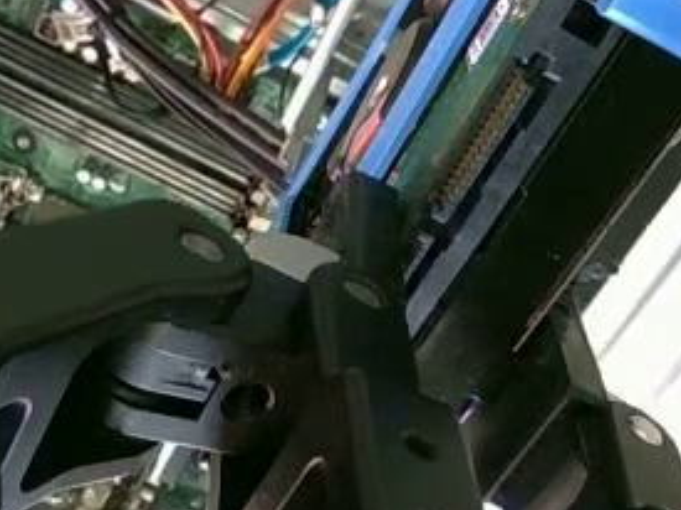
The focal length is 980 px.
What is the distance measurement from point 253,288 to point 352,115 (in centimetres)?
7.3

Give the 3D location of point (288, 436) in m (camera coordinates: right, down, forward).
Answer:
(-0.005, 0.019, 0.102)

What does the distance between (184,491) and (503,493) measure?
43.2 cm

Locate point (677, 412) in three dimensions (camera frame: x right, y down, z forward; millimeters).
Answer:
(178, 83, 507)

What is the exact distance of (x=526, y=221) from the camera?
128 mm

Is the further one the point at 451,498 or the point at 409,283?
the point at 409,283

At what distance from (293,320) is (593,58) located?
0.048 m

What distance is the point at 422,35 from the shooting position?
163 millimetres

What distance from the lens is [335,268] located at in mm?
119

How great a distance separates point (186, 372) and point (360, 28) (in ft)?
0.632

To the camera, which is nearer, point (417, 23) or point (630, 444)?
point (630, 444)

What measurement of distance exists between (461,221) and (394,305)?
21 mm

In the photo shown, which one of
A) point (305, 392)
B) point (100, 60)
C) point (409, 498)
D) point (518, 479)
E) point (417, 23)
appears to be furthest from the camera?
point (100, 60)

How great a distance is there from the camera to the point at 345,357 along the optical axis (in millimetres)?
100

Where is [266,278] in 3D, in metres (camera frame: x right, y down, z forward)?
(-0.009, 0.003, 0.120)

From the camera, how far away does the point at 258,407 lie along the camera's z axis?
114 mm

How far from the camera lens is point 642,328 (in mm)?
486

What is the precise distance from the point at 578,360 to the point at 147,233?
6.1 cm

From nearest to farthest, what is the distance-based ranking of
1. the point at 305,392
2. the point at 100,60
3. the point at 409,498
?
the point at 409,498
the point at 305,392
the point at 100,60

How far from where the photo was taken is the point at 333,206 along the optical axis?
0.150 meters

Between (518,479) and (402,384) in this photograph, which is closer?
(402,384)

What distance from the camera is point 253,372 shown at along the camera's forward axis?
0.112 meters

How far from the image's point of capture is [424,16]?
0.554 feet
